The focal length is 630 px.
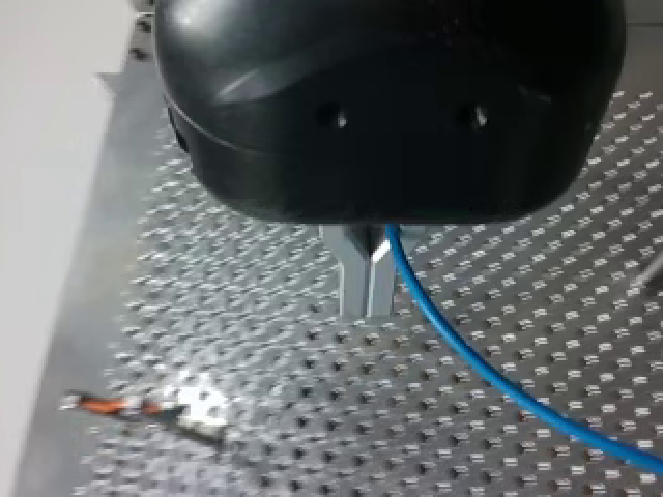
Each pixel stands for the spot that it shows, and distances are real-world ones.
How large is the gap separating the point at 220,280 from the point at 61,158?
0.188 meters

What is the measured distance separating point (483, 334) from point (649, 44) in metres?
0.275

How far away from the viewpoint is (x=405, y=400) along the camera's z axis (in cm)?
41.2

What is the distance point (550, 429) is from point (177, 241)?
0.947ft

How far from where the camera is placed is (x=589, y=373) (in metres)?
0.406

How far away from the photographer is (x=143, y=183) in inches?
19.64

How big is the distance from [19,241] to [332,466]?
30.2cm

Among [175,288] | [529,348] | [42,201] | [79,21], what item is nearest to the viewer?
[529,348]

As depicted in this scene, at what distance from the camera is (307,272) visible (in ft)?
1.468

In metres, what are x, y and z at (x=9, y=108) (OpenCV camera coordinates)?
(-0.281, -0.122, 0.550)

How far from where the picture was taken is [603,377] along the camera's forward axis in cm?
40.7

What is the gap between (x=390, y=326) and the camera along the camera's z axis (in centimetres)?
43.5

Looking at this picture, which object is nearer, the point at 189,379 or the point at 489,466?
the point at 489,466

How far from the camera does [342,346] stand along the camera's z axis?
0.431 meters

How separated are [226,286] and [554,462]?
243 mm

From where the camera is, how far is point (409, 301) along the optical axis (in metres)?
0.439

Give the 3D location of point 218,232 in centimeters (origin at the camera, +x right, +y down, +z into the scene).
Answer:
(-8.5, -1.2, 46.9)

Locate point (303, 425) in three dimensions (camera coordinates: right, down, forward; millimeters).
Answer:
(-19, 118, 415)

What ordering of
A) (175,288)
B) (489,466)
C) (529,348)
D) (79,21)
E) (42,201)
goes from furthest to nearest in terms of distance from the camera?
(79,21) > (42,201) > (175,288) > (529,348) > (489,466)

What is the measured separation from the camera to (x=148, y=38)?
1.821ft

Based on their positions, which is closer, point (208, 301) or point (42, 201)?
point (208, 301)

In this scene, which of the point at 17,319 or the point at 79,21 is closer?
the point at 17,319

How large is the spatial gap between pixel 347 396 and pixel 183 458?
0.379 ft
